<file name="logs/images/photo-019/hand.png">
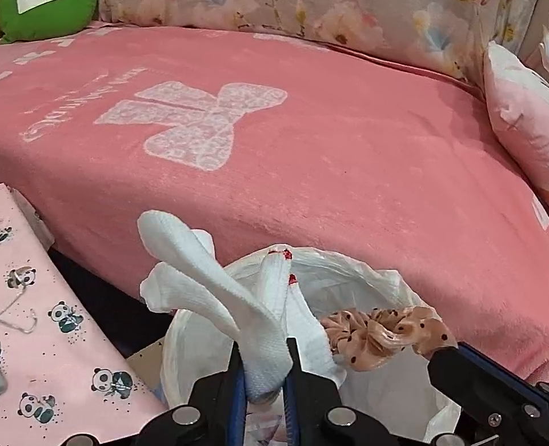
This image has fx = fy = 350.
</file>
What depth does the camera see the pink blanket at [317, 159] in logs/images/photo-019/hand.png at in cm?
43
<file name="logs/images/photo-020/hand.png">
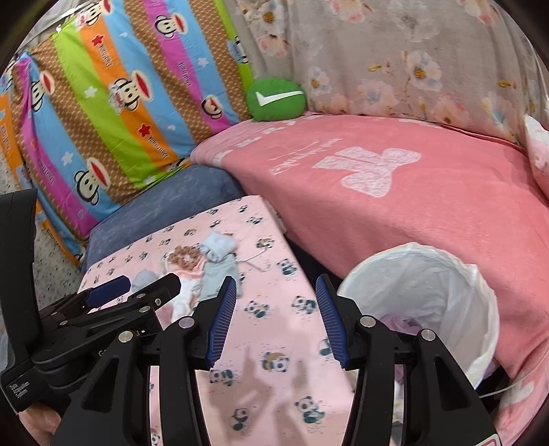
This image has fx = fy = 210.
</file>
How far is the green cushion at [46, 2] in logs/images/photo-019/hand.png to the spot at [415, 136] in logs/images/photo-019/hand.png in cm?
111
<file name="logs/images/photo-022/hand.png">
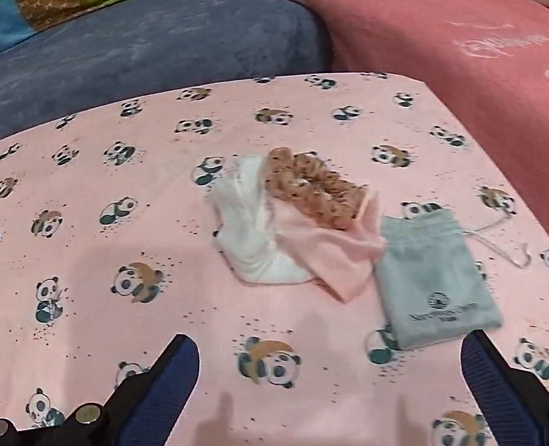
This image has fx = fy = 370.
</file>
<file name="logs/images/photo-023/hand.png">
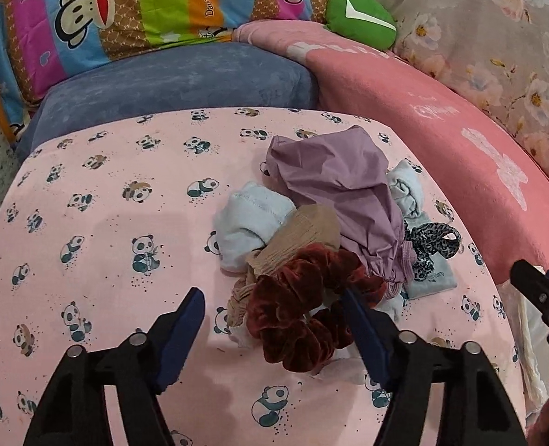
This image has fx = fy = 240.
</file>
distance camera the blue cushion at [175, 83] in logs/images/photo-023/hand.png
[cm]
41
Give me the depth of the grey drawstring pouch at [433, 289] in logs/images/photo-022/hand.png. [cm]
22
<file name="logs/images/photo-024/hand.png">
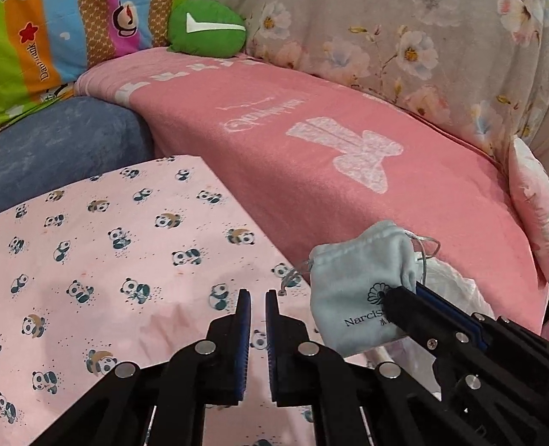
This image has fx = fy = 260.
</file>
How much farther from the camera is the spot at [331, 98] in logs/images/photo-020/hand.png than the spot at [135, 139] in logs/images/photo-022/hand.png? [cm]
62
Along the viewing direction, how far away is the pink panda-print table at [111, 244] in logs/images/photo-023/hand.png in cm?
18
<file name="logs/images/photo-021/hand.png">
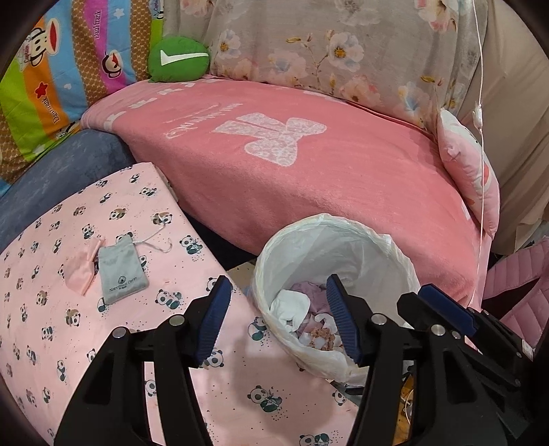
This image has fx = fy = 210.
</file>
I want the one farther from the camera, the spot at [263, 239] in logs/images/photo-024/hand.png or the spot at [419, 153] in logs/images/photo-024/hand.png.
spot at [419, 153] in logs/images/photo-024/hand.png
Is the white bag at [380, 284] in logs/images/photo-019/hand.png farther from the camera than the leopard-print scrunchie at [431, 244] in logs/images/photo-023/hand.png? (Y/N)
Y
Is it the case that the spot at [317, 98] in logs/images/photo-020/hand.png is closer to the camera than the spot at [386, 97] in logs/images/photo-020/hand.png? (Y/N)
N
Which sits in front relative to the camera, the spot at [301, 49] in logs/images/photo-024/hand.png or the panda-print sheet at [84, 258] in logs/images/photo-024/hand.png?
panda-print sheet at [84, 258] in logs/images/photo-024/hand.png
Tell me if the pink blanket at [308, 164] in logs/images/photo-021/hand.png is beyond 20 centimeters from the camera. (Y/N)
Y
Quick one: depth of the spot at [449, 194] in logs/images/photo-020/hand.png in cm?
32
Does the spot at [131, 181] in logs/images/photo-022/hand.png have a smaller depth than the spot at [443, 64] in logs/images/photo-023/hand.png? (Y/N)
Y
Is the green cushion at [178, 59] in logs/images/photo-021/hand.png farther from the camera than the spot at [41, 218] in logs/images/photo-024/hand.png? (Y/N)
Y
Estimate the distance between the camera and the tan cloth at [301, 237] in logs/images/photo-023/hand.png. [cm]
16
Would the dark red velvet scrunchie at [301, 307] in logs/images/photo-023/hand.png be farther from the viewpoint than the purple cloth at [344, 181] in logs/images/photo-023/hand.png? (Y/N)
N
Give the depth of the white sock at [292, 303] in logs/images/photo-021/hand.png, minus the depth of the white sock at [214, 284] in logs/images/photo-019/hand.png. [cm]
29
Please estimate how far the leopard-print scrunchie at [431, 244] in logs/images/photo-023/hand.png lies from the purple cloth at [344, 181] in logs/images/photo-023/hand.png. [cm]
11
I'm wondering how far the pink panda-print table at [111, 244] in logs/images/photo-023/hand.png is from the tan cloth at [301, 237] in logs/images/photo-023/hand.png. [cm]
16
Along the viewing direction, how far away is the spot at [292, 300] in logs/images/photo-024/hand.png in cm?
29
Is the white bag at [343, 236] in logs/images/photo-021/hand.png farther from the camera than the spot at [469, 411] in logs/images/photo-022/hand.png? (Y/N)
Y
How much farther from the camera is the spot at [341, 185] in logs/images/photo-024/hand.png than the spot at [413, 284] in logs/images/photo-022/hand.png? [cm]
18
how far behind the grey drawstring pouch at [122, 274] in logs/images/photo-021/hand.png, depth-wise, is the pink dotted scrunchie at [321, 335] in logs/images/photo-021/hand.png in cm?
15
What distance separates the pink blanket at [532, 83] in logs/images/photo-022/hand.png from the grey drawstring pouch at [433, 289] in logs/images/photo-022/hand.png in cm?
31
